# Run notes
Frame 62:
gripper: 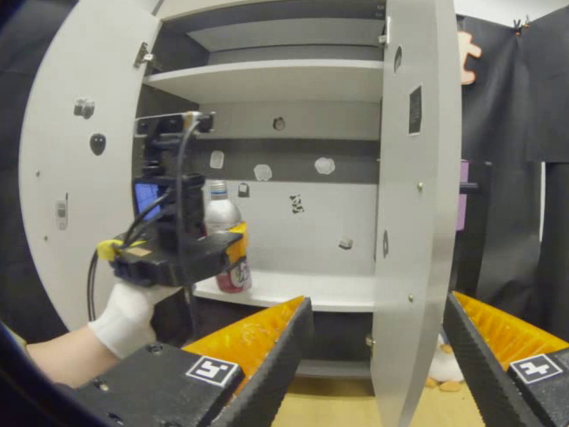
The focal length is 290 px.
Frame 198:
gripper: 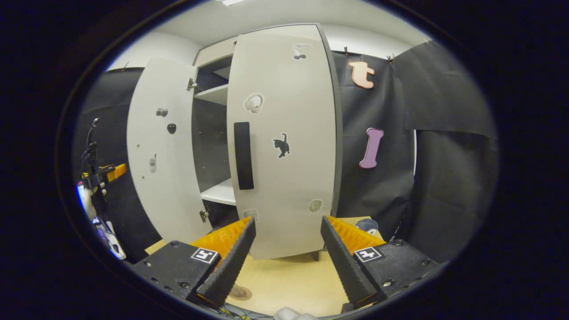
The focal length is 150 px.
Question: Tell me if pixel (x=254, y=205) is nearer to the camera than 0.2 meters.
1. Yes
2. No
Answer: 2

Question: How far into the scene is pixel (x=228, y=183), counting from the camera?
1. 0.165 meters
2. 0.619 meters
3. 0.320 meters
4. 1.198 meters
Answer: 2

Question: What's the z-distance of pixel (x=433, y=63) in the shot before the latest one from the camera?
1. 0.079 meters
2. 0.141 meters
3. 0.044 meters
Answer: 2

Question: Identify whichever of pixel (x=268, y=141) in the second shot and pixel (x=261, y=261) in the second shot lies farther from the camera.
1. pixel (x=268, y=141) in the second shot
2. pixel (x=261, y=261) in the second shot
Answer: 2

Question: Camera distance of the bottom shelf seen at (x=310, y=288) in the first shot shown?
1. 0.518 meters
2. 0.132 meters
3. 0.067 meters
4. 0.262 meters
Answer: 1

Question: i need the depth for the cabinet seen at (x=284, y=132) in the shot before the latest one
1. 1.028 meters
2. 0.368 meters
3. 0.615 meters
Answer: 3

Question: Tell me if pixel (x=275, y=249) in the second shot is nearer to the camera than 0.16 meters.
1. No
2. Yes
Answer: 1

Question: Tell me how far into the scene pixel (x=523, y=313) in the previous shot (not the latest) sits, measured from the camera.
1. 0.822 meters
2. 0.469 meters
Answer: 1

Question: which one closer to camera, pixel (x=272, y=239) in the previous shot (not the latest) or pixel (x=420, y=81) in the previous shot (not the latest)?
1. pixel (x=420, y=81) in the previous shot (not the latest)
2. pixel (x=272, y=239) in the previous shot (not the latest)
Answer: 1

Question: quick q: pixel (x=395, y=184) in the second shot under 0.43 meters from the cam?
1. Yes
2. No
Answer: 2

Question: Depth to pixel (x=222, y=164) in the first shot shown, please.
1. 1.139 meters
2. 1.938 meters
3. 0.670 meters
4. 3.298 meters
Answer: 3

